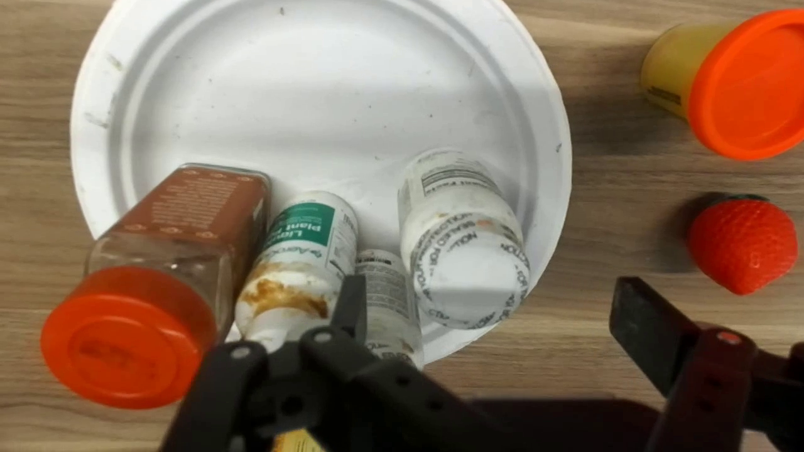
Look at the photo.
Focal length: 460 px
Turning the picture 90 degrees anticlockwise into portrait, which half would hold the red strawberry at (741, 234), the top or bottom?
Top.
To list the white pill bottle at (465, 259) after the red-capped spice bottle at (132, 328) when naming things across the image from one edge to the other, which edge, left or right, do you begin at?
Left.
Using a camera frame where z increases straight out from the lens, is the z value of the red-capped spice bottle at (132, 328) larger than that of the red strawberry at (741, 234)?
No.
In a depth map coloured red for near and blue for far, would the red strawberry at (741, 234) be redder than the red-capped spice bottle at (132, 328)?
No.
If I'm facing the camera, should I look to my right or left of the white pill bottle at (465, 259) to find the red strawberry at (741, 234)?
Left.
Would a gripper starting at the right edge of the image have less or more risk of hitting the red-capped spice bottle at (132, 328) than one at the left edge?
Less.
